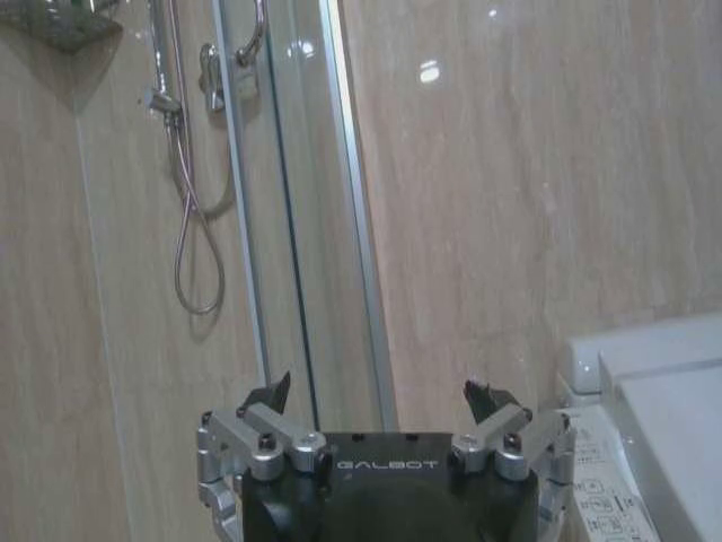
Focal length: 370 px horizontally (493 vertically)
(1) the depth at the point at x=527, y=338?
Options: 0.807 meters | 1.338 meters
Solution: 0.807 meters
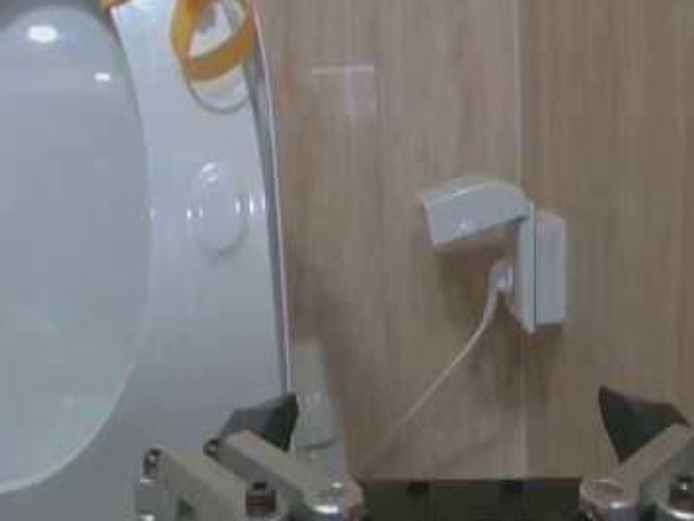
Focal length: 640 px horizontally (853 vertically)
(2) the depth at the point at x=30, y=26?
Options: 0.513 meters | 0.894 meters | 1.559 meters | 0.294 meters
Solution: 0.513 meters
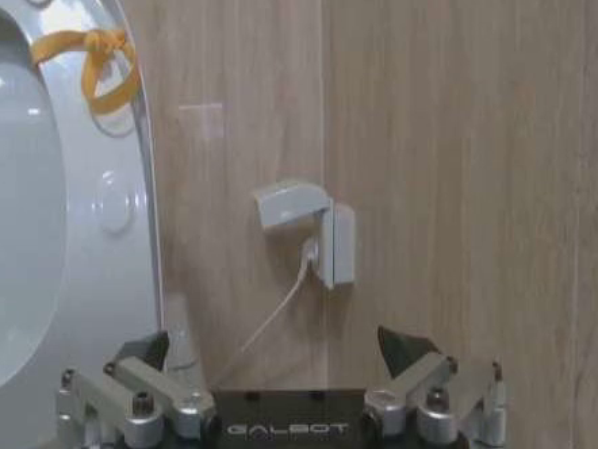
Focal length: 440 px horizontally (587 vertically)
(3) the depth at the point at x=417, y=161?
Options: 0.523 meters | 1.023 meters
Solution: 0.523 meters
